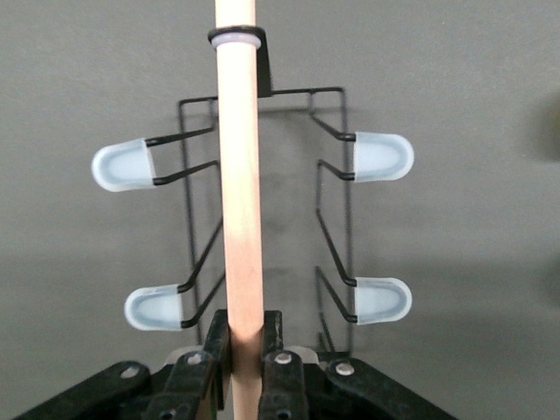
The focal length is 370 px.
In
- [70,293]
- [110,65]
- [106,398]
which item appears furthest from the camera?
[70,293]

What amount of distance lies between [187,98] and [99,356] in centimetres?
26.3

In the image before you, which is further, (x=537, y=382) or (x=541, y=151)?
(x=537, y=382)

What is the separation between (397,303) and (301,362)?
0.07 meters

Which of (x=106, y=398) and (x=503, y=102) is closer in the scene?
(x=106, y=398)

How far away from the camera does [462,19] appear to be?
0.33 meters

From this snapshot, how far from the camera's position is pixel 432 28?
1.078 ft

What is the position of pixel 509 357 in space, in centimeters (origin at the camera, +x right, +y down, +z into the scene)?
(22.6, 14.5, 36.7)

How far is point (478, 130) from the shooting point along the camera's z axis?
340 millimetres

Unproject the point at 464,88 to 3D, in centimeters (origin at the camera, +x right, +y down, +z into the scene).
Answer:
(16.6, -10.9, 33.5)

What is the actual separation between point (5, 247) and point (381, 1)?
1.358ft

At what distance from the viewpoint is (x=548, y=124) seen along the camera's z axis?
0.34 m

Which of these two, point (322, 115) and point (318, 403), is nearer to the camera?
point (318, 403)

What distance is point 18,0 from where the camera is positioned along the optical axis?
31.9 cm

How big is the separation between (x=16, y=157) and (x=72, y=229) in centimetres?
8.3

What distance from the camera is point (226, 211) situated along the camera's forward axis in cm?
13.6

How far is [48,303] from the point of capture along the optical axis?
1.157ft

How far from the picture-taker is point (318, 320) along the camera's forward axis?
0.36 metres

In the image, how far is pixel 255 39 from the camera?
129mm

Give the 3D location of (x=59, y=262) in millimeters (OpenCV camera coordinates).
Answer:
(-210, 50, 348)

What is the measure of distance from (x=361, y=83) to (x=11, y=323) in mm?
402

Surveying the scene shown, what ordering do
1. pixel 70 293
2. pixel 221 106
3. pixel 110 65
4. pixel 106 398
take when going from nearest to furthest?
pixel 106 398
pixel 221 106
pixel 110 65
pixel 70 293

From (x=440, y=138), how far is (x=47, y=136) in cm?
36.0
